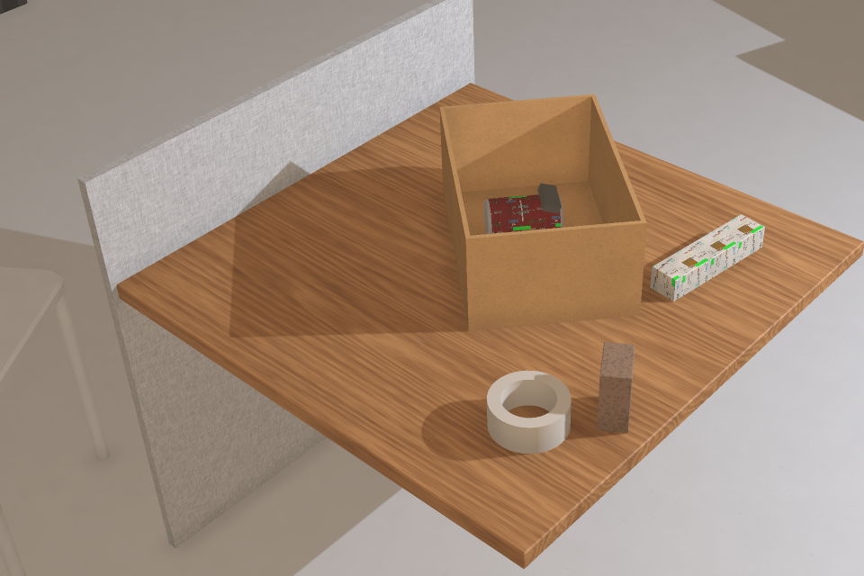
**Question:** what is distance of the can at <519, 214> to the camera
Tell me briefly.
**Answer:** Looks like 203 centimeters.

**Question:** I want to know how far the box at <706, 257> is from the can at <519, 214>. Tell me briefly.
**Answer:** Close to 30 centimeters.

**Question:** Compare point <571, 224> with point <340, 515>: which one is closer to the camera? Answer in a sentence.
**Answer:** Point <571, 224> is closer.

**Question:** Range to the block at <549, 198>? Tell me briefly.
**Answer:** Somewhere near 203 centimeters.

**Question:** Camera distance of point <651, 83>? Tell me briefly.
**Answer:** 375 centimeters from the camera.

